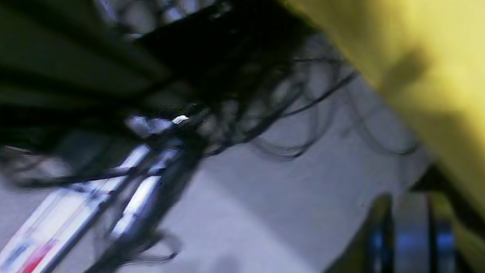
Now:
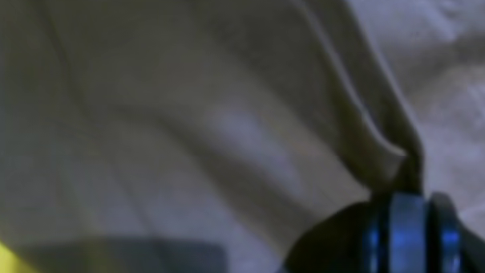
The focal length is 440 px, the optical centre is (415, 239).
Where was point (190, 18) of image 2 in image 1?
out of view
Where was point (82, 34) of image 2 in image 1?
out of view
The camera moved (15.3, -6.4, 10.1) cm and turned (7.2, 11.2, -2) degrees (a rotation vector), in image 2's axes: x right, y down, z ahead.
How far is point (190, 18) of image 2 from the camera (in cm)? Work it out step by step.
Match in image 1: out of view, so can't triangulate
Depth ≈ 10.8 cm
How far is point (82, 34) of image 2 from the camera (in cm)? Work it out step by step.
Match in image 1: out of view, so can't triangulate
Depth ≈ 9.9 cm
